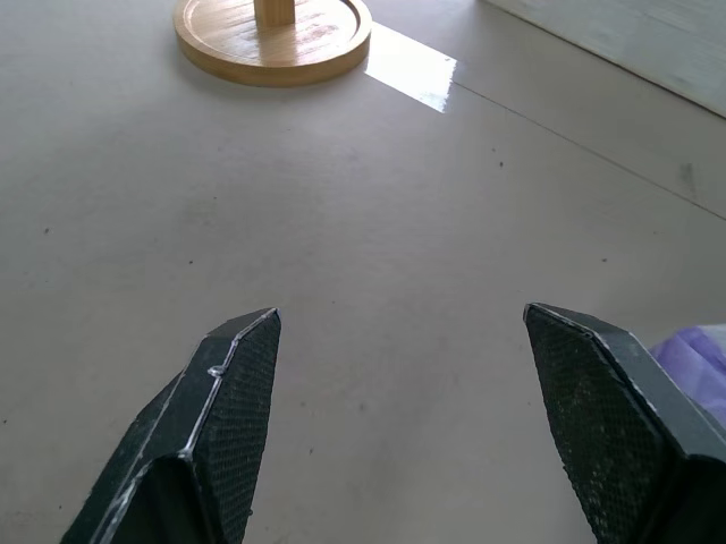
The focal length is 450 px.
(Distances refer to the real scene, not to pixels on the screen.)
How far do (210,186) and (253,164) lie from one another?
2.5 centimetres

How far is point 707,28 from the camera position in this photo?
0.914 ft

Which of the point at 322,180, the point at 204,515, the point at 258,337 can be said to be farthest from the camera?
the point at 322,180

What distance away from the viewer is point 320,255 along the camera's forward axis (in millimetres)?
198

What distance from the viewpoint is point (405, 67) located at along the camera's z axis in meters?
0.293

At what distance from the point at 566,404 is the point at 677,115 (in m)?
0.297

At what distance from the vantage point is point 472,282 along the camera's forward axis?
7.63 inches

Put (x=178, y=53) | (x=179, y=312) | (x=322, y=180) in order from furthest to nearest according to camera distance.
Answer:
(x=178, y=53) → (x=322, y=180) → (x=179, y=312)

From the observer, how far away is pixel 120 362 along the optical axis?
0.532ft

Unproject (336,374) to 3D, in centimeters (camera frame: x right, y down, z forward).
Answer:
(-0.7, 3.7, 16.1)

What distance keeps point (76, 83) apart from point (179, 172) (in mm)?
105

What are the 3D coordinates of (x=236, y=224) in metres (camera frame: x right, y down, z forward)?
(-0.055, -0.021, 0.205)

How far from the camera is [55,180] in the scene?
214 millimetres

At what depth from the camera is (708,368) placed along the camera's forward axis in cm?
13.6

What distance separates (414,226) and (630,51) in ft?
0.788

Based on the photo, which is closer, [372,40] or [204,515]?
[204,515]

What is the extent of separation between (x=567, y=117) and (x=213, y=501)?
29.4 centimetres

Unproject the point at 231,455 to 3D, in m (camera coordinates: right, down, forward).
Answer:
(-0.019, 0.029, 0.069)

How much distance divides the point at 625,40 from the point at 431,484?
13.28 inches

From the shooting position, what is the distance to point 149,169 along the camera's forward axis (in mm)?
222

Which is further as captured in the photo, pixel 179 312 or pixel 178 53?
pixel 178 53

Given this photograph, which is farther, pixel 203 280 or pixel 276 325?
pixel 203 280

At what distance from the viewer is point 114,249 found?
0.631 ft
